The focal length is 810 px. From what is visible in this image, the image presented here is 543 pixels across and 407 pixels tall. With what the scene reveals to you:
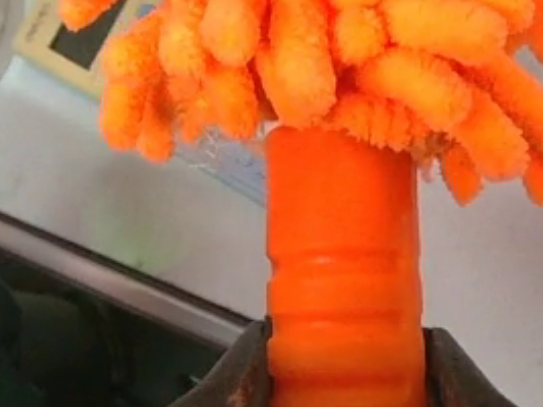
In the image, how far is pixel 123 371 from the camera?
29.7 centimetres

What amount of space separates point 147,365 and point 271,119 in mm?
199

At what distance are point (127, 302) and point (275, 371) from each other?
0.20 metres

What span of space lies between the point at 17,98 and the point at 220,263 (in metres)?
0.12

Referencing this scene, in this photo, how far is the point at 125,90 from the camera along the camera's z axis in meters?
0.12

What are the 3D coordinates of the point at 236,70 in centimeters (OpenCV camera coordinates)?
(-0.5, -1.9, 11.7)

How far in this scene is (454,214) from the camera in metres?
0.28

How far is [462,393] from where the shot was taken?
10.4 centimetres

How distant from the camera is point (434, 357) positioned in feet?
0.40

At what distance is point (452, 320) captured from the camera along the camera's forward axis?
26.9 centimetres

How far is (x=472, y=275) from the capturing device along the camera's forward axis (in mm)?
269

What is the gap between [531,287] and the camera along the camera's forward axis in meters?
0.26

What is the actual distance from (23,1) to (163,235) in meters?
0.12

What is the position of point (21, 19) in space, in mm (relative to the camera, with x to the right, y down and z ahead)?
(-103, -76, 354)

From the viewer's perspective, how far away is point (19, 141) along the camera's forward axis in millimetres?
348

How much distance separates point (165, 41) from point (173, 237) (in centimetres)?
20.1

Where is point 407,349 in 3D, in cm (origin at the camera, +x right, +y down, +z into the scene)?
(2.0, 2.2, 11.7)
